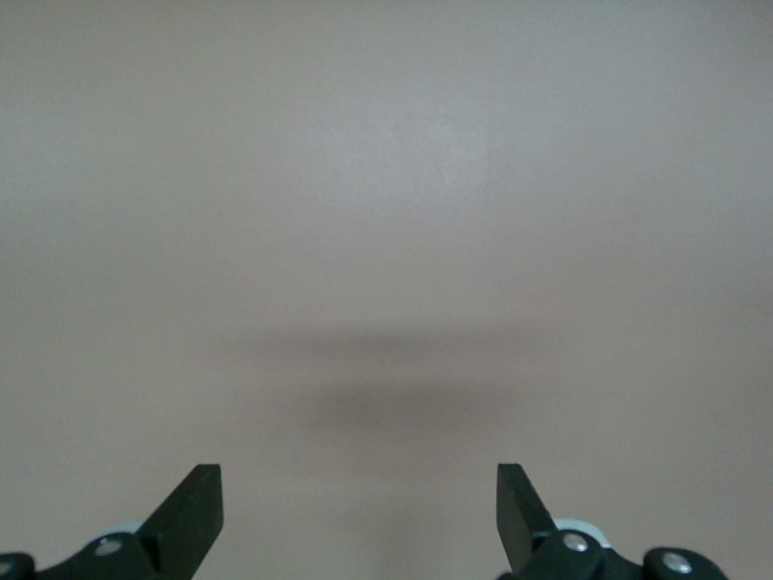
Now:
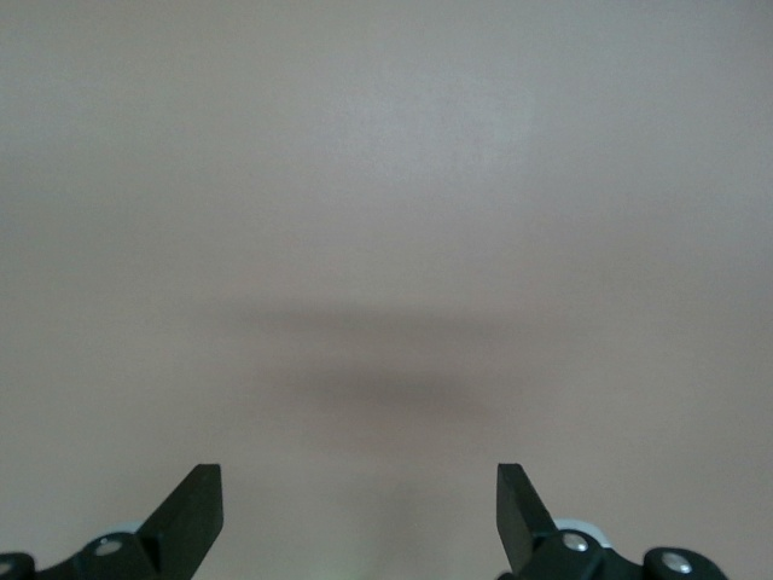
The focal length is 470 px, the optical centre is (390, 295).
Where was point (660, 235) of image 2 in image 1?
[624, 239]
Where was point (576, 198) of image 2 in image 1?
[538, 210]
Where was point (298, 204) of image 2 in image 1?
[268, 238]
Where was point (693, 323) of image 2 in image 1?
[668, 323]
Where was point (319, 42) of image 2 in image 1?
[275, 83]
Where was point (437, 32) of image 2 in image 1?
[387, 63]
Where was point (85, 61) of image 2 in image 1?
[57, 120]
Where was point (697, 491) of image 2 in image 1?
[692, 494]
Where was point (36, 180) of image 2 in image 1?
[18, 235]
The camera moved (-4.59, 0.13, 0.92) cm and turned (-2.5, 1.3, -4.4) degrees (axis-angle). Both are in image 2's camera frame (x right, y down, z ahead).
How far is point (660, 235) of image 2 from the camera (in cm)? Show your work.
In image 1: (624, 239)
Lens distortion: small
With the camera's turn undone = (624, 239) rotated by (2.5, -1.3, 4.4) degrees = (616, 236)
Disparity in x = 616 - 660 = -44 px
Pixels from centre = 616 - 390 = 226 px
Depth = (focal length * move right - pixels from centre * move ahead) / disparity = (470 * (-4.59) - 226 * 0.92) / (-44) = (-2157.3 - 207.92) / (-44) = -2365.22 / (-44) = 53.8 cm
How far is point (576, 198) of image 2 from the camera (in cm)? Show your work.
In image 1: (538, 210)
Lens distortion: small
With the camera's turn undone = (538, 210) rotated by (2.5, -1.3, 4.4) degrees = (534, 201)
Disparity in x = 534 - 576 = -42 px
Pixels from centre = 534 - 390 = 144 px
Depth = (focal length * move right - pixels from centre * move ahead) / disparity = (470 * (-4.59) - 144 * 0.92) / (-42) = (-2157.3 - 132.48) / (-42) = -2289.78 / (-42) = 54.5 cm
